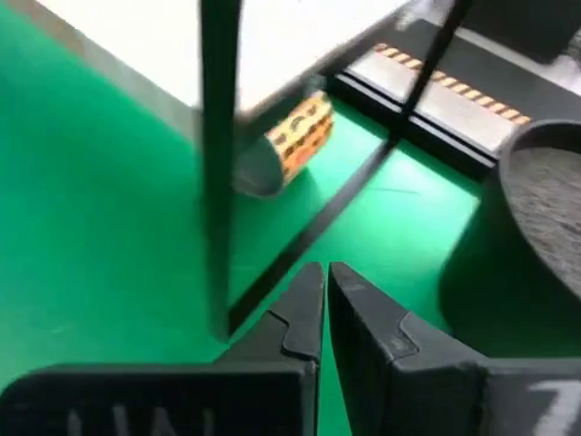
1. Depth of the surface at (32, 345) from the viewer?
19.3 cm
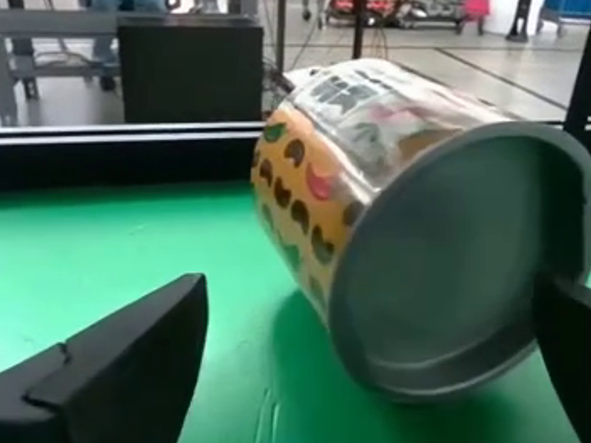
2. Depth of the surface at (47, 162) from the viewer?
19.8 cm
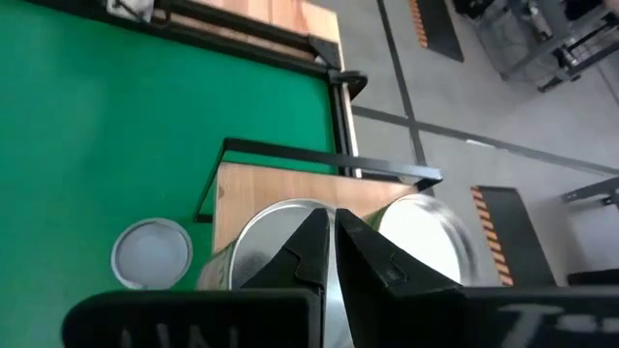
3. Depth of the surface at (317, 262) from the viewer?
6.8 cm
